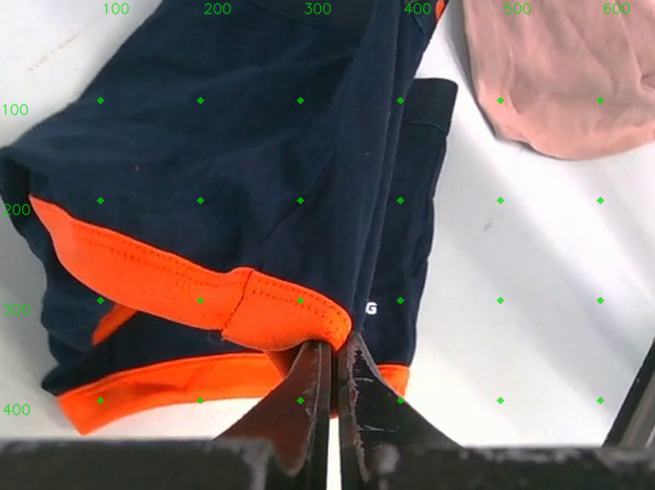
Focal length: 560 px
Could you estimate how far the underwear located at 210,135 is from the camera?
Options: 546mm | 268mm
268mm
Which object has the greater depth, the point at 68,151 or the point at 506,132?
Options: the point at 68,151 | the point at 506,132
the point at 506,132
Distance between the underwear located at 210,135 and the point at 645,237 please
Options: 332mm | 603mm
332mm
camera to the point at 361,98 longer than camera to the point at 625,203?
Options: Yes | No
No
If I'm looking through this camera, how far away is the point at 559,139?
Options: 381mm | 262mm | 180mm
381mm
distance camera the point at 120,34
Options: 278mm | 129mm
278mm
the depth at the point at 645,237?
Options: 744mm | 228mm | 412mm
412mm
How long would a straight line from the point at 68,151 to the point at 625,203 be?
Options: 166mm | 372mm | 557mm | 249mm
372mm
